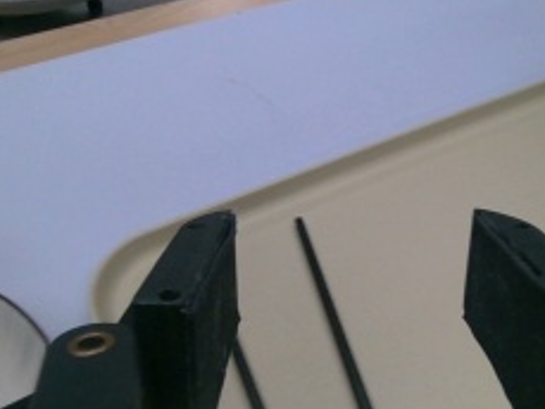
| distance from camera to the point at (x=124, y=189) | 0.292 m. |
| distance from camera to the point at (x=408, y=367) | 0.205 m. |
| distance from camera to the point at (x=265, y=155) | 0.307 m. |
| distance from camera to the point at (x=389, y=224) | 0.261 m. |
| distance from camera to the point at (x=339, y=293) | 0.233 m. |
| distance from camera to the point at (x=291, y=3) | 0.454 m. |
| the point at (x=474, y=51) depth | 0.386 m. |
